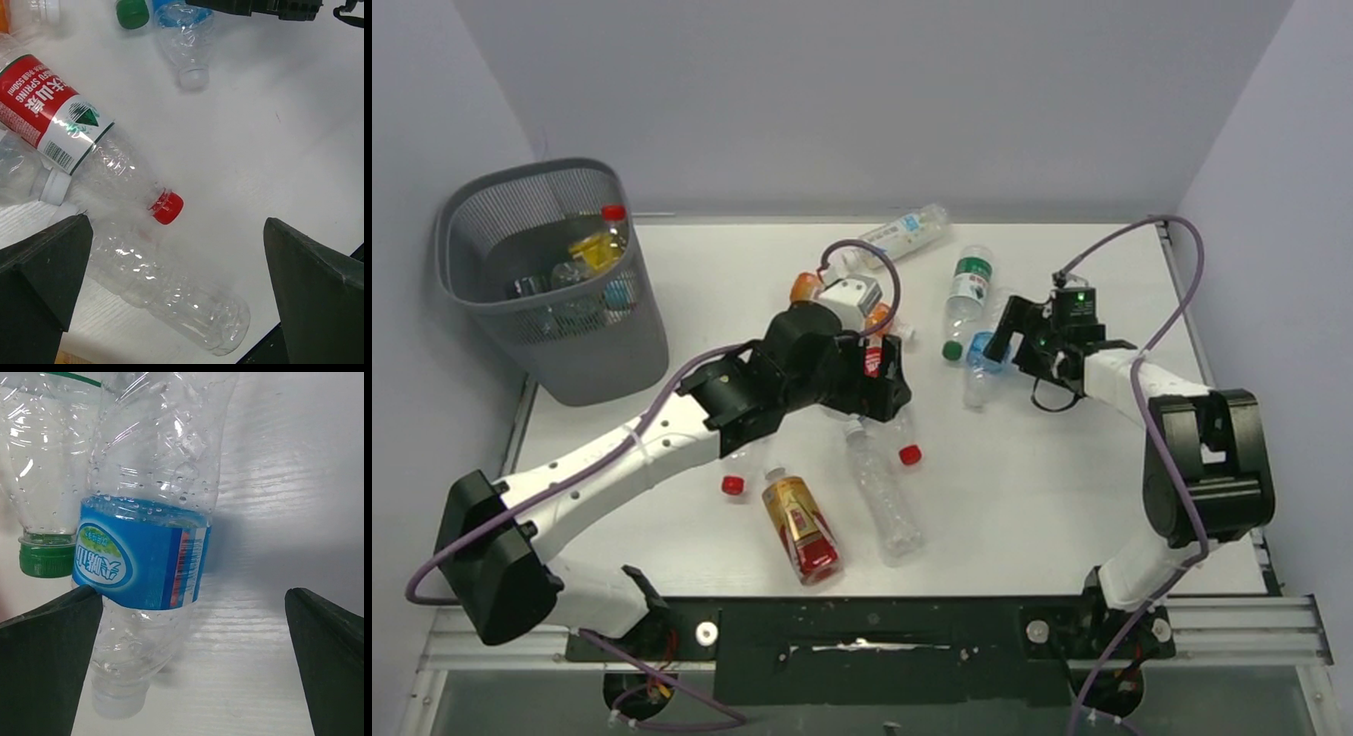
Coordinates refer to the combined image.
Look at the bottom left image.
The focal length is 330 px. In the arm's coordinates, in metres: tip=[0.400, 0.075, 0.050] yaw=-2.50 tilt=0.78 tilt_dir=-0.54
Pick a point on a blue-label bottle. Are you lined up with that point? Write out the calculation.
Blue-label bottle: pixel (141, 554)
Spot straight below the gripper: (193, 592)
Offset right in the image ≈ -0.016 m
Offset up in the image ≈ 0.021 m
Image right, in the arm's axes = (cos(yaw), sin(yaw)) = (cos(-2.50), sin(-2.50)) = (-0.801, -0.598)
Image up, in the arm's axes = (-sin(yaw), cos(yaw)) = (0.598, -0.801)
Move = offset right × image right + offset up × image up = -0.016 × (-0.801, -0.598) + 0.021 × (0.598, -0.801) = (0.025, -0.007) m
Target = tip + move = (0.400, 0.075) + (0.025, -0.007) = (0.425, 0.068) m
Distance to move = √(0.025² + (-0.007)²) = 0.026 m
Lined up (within 0.02 m)? 0.026 ≥ 0.02, so no
